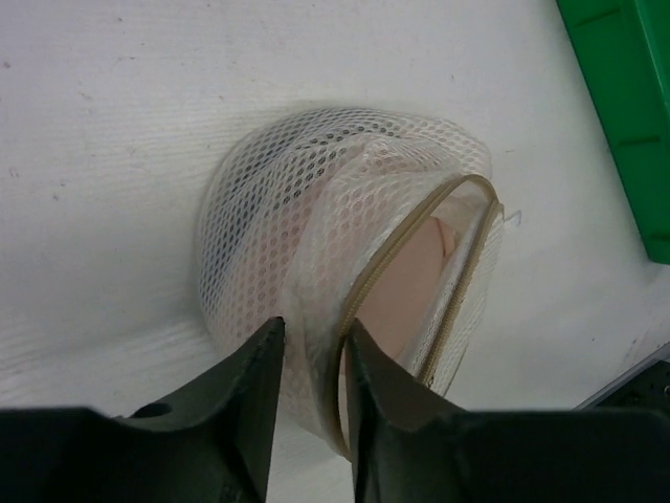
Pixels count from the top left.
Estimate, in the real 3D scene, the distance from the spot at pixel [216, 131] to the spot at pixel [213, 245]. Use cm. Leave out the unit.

7

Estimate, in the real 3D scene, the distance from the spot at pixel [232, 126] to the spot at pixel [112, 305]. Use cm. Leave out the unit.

11

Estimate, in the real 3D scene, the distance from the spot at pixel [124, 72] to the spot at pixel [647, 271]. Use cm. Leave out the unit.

55

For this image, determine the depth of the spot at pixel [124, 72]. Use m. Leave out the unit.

0.20

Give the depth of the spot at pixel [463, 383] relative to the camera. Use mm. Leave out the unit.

335

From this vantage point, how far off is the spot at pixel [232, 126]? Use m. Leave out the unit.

0.22

